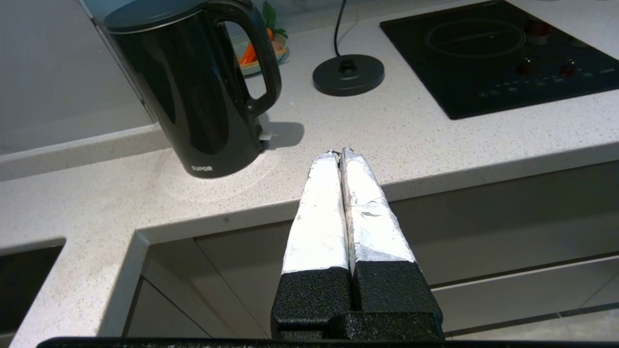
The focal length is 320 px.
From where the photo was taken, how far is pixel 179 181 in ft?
1.551

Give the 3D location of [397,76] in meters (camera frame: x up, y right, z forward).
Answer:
(0.186, 0.159, 0.569)

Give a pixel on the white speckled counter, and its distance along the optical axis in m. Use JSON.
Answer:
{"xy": [411, 135], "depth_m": 0.458}

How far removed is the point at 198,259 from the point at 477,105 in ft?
1.628

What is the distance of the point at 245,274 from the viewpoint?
0.552 meters

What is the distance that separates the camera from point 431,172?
0.407 metres

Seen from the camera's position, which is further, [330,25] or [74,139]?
[330,25]

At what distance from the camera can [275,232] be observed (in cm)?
46.7

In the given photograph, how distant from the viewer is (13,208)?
0.502 metres

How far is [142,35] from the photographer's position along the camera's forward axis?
313 millimetres

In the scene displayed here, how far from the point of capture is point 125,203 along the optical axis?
0.461 meters

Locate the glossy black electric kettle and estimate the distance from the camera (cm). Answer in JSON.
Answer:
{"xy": [193, 87], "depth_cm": 36.3}

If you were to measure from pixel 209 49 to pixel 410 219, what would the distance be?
1.195 feet

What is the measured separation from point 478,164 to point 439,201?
80mm

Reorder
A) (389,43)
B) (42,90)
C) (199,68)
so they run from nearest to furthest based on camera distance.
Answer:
(199,68)
(42,90)
(389,43)

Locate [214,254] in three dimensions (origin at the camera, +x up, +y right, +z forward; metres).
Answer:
(-0.121, -0.152, 0.496)

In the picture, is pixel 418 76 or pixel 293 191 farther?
pixel 418 76

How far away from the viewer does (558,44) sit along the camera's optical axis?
545 mm

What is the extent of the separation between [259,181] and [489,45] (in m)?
0.496
